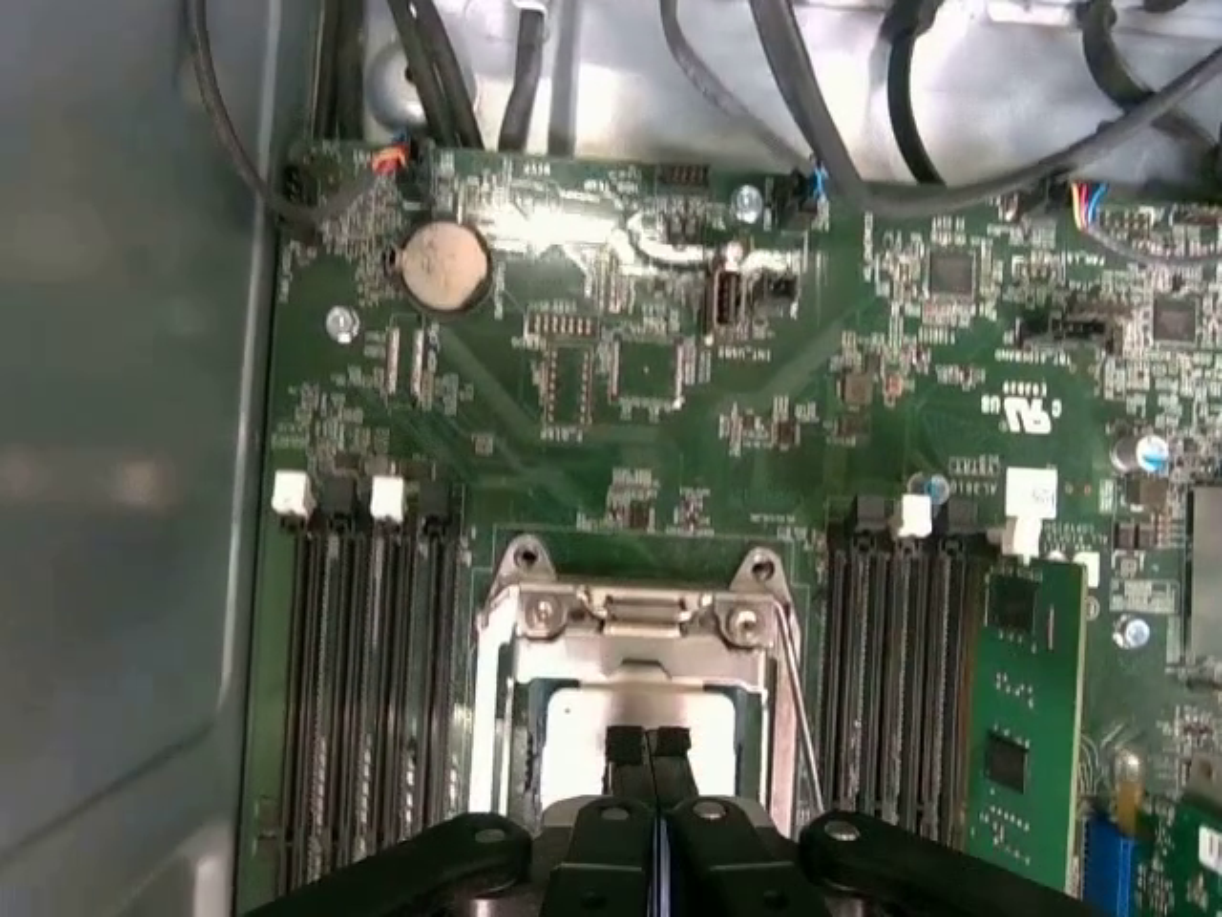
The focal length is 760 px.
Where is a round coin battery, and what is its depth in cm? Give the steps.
Location: (443, 264)
Edge pixels: (412, 232), (478, 303)
Size in pixels = √((478 - 412)² + (303 - 232)²) = 97 px
Real size ≈ 2.2 cm
Distance = focal length · real size / size in pixels = 760 · 2.2 / 97 = 17.2 cm
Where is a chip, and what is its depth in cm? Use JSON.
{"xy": [575, 717], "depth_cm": 16.8}
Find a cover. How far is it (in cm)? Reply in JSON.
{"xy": [631, 616], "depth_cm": 17.3}
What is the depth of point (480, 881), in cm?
9.8
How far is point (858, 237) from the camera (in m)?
0.18
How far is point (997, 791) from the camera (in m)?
0.17
